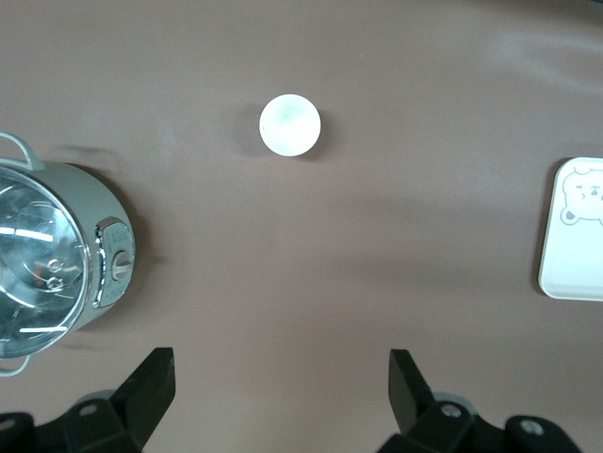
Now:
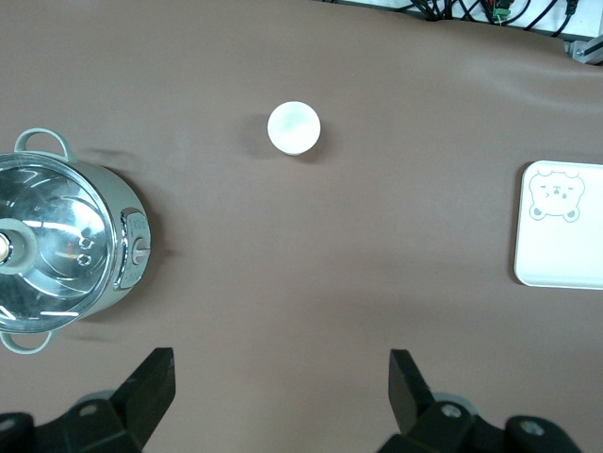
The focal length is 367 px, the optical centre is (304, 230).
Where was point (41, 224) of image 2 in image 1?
[14, 231]
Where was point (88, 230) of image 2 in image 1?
[65, 239]
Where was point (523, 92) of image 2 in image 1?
[564, 75]
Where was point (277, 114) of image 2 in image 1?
[271, 110]
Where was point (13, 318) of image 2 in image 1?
out of view
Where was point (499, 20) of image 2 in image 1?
out of view
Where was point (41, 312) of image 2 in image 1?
[21, 330]
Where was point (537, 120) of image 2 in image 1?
[578, 108]
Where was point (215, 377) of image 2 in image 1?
[210, 387]
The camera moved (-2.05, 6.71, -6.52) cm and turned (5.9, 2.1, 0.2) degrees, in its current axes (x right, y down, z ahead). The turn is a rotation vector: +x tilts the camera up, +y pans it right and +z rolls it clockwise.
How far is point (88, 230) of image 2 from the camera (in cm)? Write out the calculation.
Same point in image 1: (65, 239)
Lens distortion: small
Corrected for the turn = (65, 239) rotated by (-5.9, -2.1, -0.2) degrees = (43, 279)
Parallax in y = 279 - 230 = 49 px
Pixels from centre = 279 - 230 = 49 px
Depth = (focal length · move down - pixels from centre · move ahead) / parallax = (367 · 6.71 - 49 · (-6.52)) / 49 = (2462.57 - (-319.48)) / 49 = 2782.05 / 49 = 56.8 cm
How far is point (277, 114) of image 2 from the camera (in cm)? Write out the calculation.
Same point in image 1: (271, 110)
Lens distortion: small
Corrected for the turn = (271, 110) rotated by (-5.9, -2.1, -0.2) degrees = (258, 150)
Parallax in y = 150 - 114 = 36 px
Pixels from centre = 150 - 230 = -80 px
Depth = (focal length · move down - pixels from centre · move ahead) / parallax = (367 · 6.71 - (-80) · (-6.52)) / 36 = (2462.57 - 521.6) / 36 = 1940.97 / 36 = 53.9 cm
